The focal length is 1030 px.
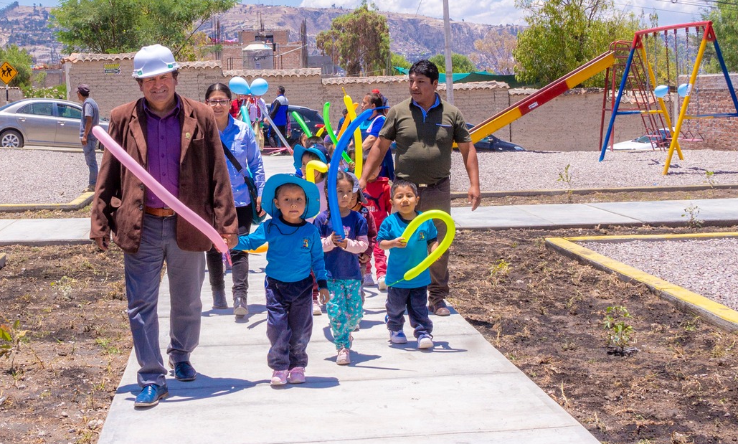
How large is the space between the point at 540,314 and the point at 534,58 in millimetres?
40506

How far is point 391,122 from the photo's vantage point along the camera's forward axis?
7.14 metres

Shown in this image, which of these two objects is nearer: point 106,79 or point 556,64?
point 106,79

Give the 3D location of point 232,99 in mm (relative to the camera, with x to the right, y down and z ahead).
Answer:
(-1102, -992, 8267)

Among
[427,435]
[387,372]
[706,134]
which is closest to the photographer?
[427,435]

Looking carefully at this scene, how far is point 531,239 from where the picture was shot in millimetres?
11457

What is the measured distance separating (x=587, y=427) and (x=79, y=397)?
107 inches

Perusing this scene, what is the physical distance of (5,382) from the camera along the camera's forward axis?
19.5ft

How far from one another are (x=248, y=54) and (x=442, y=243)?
6289 centimetres

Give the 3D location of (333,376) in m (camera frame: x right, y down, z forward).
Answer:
(-0.21, 0.89, 6.02)

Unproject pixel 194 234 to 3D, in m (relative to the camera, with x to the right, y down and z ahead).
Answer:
(-0.91, 0.07, 5.31)

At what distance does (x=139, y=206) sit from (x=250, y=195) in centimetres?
227

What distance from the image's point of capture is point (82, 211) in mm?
14192

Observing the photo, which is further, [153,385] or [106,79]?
[106,79]

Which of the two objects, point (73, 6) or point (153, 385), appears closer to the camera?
point (153, 385)

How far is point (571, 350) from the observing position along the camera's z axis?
683cm

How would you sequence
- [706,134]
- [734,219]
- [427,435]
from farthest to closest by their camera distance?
1. [706,134]
2. [734,219]
3. [427,435]

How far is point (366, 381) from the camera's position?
5.93 m

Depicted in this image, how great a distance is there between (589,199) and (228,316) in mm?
8956

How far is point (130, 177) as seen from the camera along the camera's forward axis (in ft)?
17.2

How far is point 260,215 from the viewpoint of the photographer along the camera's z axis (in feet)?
25.4

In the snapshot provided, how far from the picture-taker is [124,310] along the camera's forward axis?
8006mm

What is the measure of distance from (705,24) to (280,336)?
15146 mm
